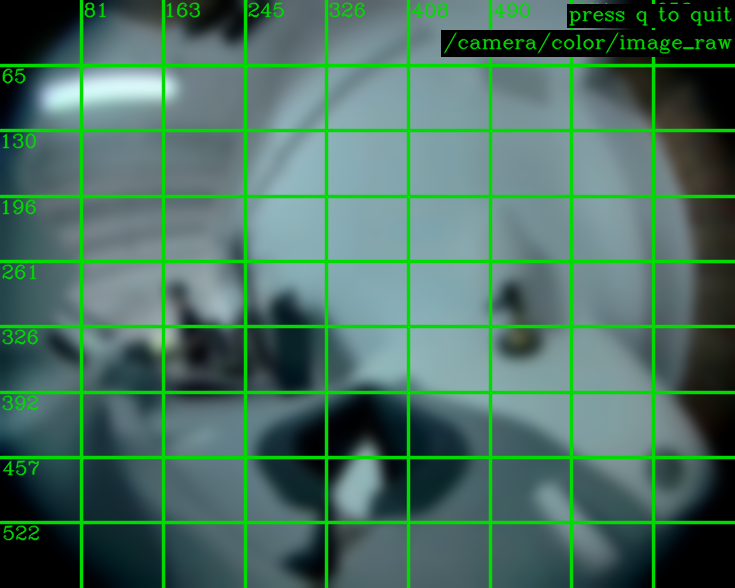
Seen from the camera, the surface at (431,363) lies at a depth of 51.8 cm.
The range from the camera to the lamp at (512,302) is 40.4 cm.
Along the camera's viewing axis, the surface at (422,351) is 62.2 cm out.
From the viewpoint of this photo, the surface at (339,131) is 74.6 cm away.
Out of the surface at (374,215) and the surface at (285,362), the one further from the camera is the surface at (285,362).
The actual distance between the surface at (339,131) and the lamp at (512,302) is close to 112.6 cm.
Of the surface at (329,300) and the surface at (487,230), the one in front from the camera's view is the surface at (487,230).
